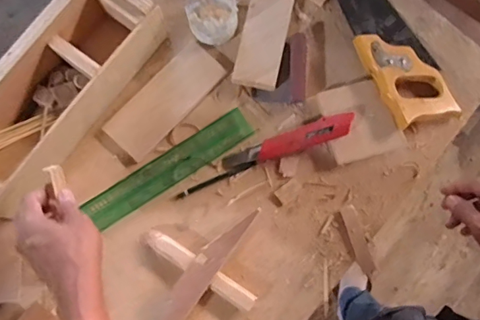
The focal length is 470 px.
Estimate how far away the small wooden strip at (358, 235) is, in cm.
60.6
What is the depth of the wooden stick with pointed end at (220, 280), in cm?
57.6
